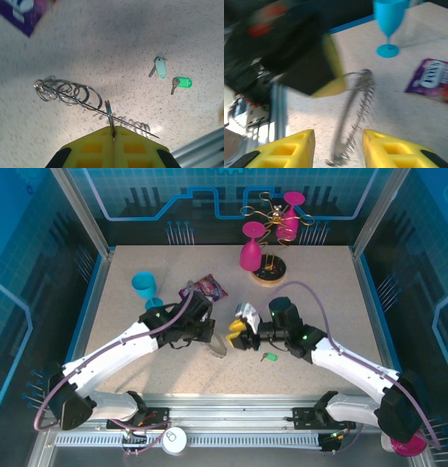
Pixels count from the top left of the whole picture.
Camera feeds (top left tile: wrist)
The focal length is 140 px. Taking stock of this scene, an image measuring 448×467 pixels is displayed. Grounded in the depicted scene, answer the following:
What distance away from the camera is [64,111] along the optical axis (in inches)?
10.20

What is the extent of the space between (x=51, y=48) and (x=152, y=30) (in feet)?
0.724

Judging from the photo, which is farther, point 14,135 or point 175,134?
point 175,134

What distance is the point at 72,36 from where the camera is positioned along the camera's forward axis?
0.886 feet

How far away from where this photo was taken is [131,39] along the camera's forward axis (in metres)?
0.297

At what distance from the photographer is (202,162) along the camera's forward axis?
12.48 inches

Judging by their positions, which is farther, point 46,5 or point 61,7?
point 61,7

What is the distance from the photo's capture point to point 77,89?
26.2 centimetres

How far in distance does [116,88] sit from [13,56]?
20.0 centimetres

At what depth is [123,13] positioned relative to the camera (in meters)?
0.296

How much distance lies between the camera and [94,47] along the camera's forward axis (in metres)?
0.278

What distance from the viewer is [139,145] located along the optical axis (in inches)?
2.73

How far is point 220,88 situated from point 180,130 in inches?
6.04

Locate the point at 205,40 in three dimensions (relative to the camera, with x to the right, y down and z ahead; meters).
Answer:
(0.235, -0.108, 0.339)

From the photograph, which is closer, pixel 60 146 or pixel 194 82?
pixel 60 146

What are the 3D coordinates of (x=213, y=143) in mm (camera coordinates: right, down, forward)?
(250, 146, 332)

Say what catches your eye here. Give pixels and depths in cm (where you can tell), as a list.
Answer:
- keyring (92, 107)
- bright green key (182, 82): 31.4 cm
- pale grey-green key (160, 68): 30.4 cm

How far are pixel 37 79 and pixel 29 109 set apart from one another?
0.056 m
